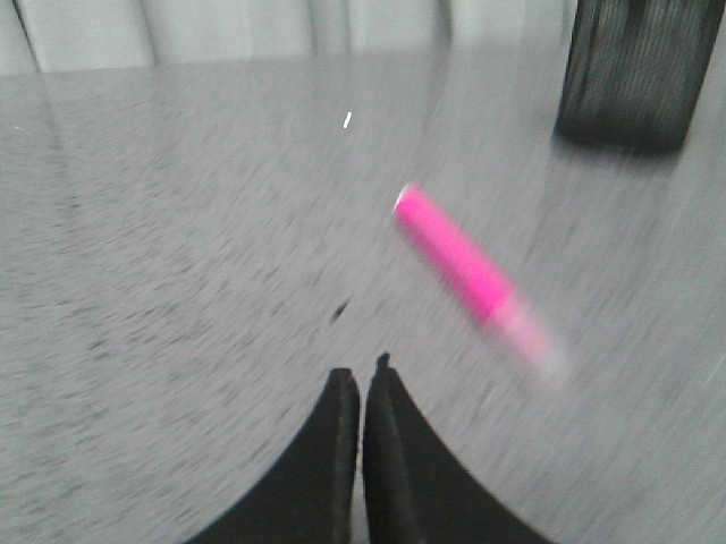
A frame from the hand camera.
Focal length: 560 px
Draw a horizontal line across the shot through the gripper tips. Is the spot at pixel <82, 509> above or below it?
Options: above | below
below
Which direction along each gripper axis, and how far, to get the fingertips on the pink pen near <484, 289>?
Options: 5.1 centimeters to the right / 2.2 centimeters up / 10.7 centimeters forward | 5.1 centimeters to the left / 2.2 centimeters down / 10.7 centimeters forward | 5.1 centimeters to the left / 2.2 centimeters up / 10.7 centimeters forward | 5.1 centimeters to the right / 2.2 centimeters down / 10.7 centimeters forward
5.1 centimeters to the right / 2.2 centimeters down / 10.7 centimeters forward
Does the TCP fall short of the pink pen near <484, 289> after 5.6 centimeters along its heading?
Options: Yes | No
Yes
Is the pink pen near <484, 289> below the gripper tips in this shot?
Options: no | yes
no
